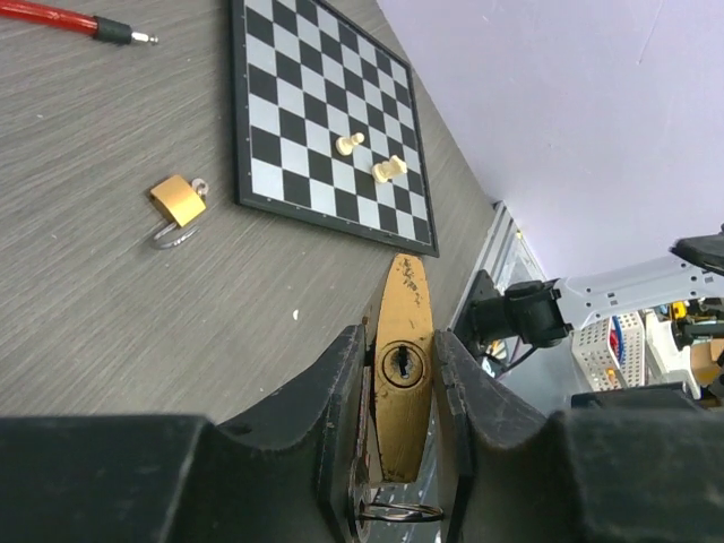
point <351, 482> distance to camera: 11.3 cm
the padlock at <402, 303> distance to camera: 14.6 cm
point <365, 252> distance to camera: 59.2 cm
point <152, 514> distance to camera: 3.3 cm
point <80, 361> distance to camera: 34.1 cm
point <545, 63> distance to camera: 74.8 cm
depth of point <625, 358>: 107.4 cm
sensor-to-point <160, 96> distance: 44.1 cm
